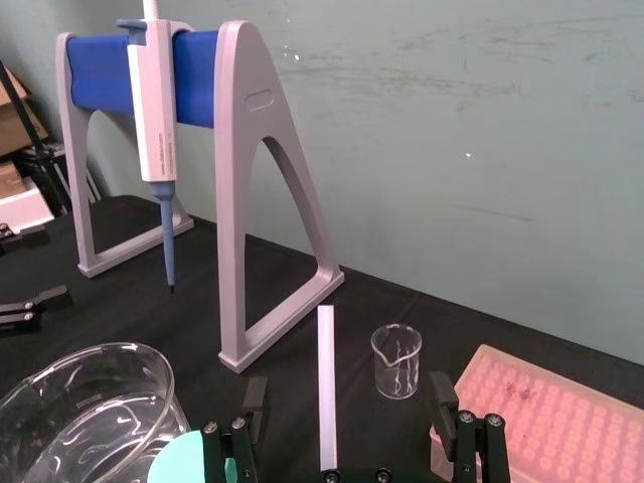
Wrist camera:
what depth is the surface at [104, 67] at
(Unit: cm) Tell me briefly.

Approximately 38.4 cm.

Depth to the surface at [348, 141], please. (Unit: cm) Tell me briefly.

About 71.3 cm.

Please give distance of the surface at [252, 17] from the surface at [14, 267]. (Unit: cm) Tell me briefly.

Around 55.7 cm.

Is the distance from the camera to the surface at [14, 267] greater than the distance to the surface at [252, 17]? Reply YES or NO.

NO.

